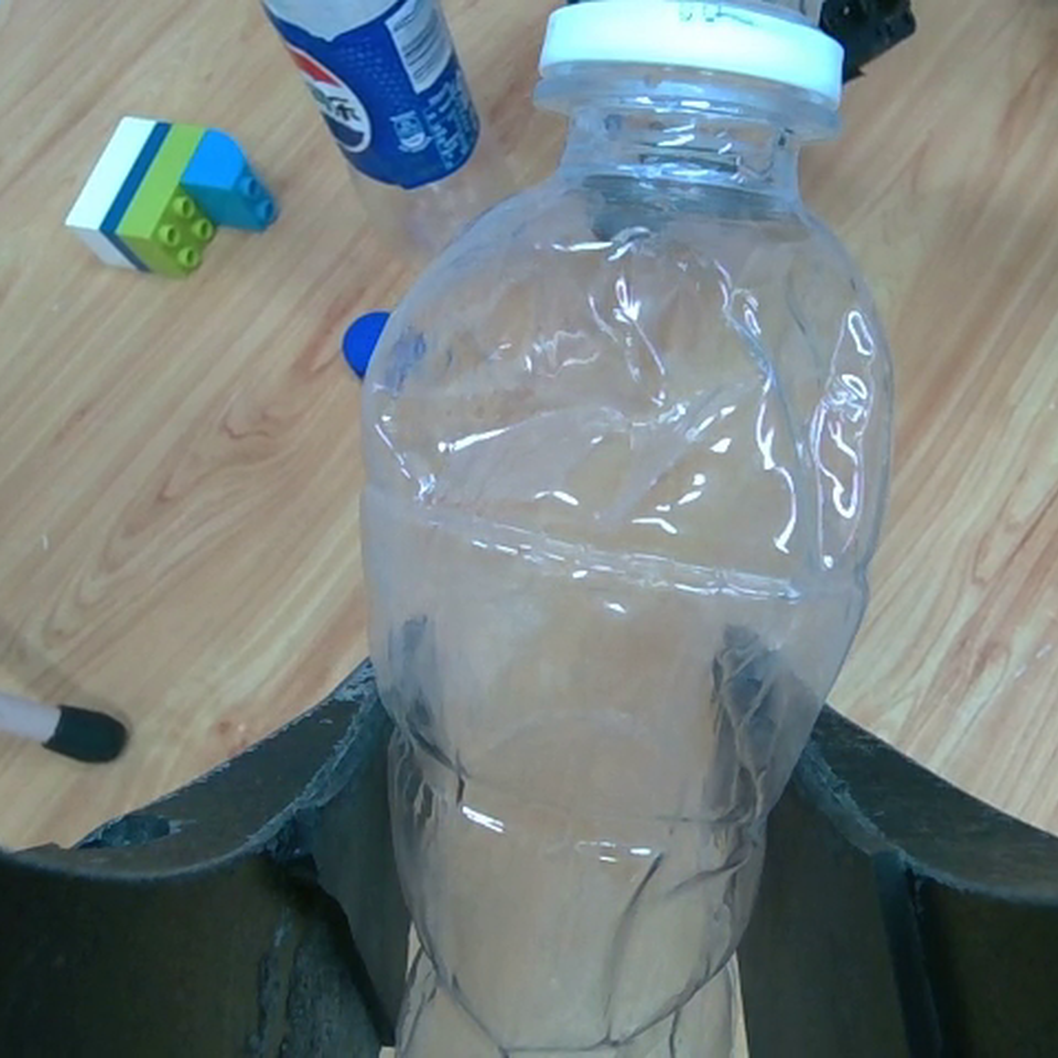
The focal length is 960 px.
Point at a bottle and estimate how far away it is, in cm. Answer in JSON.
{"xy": [629, 395], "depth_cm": 8.8}
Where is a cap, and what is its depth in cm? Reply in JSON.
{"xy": [726, 45], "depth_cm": 8.6}
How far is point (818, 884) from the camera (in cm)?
8.5
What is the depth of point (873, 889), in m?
0.070
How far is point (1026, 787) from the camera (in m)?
0.316
